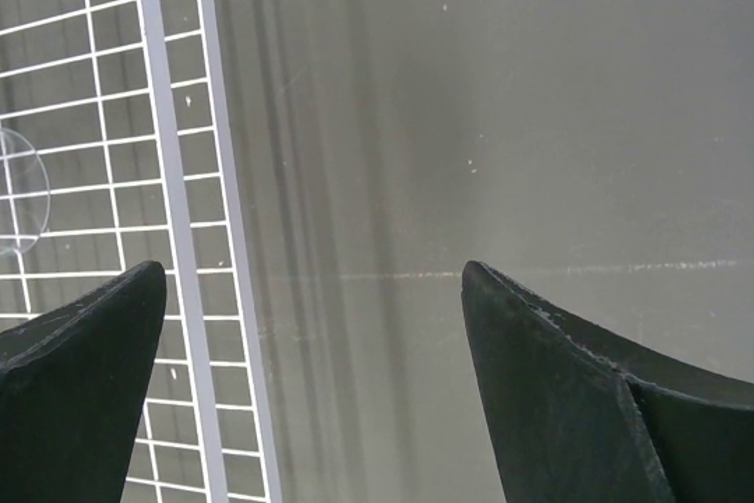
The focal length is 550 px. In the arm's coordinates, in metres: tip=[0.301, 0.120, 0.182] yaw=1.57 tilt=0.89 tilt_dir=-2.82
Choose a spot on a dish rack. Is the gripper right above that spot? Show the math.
Dish rack: at (57, 25)
Going straight down, the gripper lands at: (426, 223)
Gap right in the image ≈ -0.259 m
Gap up in the image ≈ 0.131 m
Image right, in the arm's axes = (cos(yaw), sin(yaw)) = (cos(1.57), sin(1.57)) = (0.001, 1.000)
Image up, in the arm's axes = (-sin(yaw), cos(yaw)) = (-1.000, 0.001)
Move = gap right × image right + gap up × image up = -0.259 × (0.001, 1.000) + 0.131 × (-1.000, 0.001) = (-0.131, -0.259) m
Target = tip + move = (0.301, 0.120) + (-0.131, -0.259) = (0.170, -0.139) m
Distance to move = √((-0.131)² + (-0.259)²) = 0.290 m
Lined up (within 0.02 m)? 0.290 ≥ 0.02, so no
